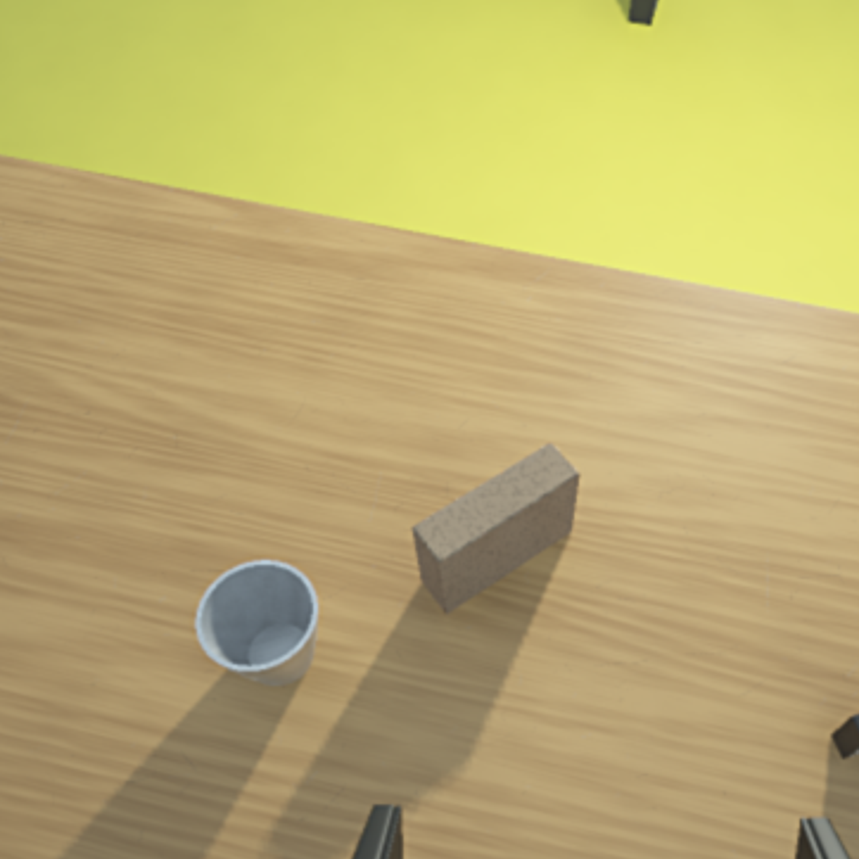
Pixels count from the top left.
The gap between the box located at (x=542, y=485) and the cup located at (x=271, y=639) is 4.9 cm.
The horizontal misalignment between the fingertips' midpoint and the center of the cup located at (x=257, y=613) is 17.5 cm.
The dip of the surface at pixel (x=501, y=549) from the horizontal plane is 90°.
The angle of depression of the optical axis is 54°.
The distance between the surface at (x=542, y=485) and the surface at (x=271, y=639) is 14.7 cm.
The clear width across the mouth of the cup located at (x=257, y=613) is 4.7 cm.
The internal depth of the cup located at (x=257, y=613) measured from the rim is 4.4 cm.
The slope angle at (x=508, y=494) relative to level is 0°.
